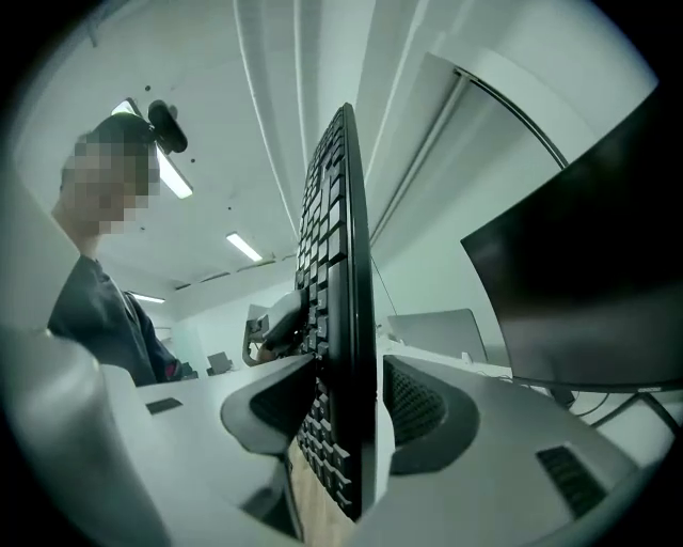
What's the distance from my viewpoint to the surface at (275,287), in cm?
309.2

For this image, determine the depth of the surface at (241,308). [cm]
278.8

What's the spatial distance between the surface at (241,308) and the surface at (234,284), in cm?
49.7

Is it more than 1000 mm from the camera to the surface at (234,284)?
Yep.

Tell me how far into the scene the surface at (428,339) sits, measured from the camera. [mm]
828

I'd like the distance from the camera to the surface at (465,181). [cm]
58.4

